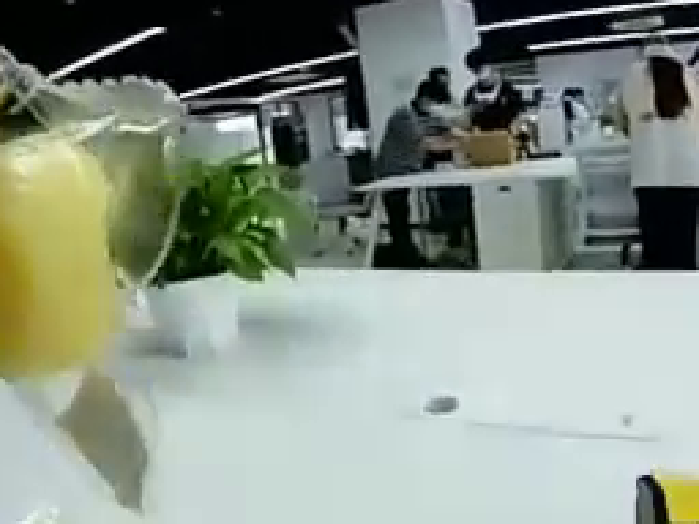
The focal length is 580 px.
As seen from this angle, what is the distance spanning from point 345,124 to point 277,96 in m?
0.777

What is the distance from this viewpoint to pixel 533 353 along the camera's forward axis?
74.0 cm

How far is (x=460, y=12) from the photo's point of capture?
569.4cm

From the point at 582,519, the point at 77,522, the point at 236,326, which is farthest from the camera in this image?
the point at 236,326

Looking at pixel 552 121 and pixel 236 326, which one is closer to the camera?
pixel 236 326

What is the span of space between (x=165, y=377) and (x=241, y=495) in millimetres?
361

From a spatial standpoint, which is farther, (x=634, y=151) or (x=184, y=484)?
(x=634, y=151)

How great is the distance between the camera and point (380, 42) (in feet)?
18.821

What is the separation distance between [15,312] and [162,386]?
2.272 ft

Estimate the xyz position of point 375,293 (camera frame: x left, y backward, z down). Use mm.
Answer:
(-51, -1129, 62)

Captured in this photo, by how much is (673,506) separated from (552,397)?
565mm

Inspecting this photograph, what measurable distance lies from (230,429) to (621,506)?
0.428m

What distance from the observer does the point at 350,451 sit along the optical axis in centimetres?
56.6

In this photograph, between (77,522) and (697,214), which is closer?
(77,522)

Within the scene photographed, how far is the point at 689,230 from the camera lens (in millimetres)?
2452

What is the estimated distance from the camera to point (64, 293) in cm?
13.7

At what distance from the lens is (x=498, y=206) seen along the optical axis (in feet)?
10.467

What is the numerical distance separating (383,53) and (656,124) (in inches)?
154.65

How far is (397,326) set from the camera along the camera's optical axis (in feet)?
3.026

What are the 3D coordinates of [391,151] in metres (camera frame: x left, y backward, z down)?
(-0.352, -4.636, -0.900)

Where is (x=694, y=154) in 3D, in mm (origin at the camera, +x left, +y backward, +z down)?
(-1617, -2295, -473)

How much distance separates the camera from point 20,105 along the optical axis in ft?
0.520

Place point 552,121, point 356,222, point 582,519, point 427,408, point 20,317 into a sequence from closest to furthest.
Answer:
point 20,317 → point 582,519 → point 427,408 → point 356,222 → point 552,121
